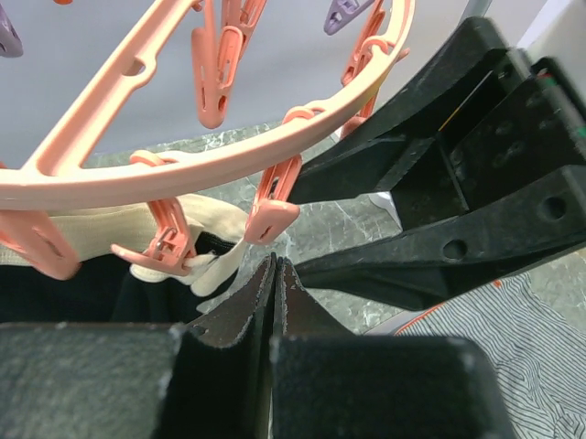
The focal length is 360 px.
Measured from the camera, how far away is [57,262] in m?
0.14

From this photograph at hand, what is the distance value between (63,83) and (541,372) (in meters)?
0.78

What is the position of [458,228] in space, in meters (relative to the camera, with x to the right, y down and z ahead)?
(0.061, 0.002, 0.132)

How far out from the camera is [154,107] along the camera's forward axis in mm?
584

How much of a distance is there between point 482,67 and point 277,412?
14.7cm

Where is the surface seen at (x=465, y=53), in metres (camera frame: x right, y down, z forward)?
(0.067, -0.065, 0.136)

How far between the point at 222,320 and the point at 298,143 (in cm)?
7.7

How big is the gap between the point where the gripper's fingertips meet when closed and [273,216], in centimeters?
2.5

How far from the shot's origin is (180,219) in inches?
5.92

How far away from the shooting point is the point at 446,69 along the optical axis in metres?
0.14

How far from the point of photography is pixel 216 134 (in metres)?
0.67

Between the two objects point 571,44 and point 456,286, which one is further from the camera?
point 456,286

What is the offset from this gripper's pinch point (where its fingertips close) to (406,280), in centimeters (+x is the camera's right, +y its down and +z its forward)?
(5.8, 0.9, 1.4)

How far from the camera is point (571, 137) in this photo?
0.12 meters

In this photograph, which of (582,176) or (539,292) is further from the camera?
(539,292)

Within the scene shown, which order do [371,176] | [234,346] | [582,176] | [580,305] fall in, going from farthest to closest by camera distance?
[580,305] > [371,176] > [582,176] > [234,346]

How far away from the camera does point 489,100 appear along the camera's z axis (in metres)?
0.15

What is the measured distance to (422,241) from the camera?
138 millimetres

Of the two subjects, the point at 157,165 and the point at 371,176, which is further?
the point at 371,176

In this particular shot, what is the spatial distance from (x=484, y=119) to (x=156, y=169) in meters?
0.13

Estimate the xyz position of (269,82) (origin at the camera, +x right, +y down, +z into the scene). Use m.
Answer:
(-0.039, -0.249, 0.639)

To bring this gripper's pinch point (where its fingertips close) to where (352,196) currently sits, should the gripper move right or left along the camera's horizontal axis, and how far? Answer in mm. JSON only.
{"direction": "right", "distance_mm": 40}

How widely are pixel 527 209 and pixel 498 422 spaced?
0.11m

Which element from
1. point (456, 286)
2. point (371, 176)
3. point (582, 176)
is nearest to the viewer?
point (582, 176)

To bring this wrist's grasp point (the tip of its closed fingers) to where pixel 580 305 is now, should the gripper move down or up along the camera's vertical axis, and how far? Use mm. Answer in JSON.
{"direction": "down", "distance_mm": 116}

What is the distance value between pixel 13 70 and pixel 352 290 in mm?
536

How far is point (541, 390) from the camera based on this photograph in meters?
0.48
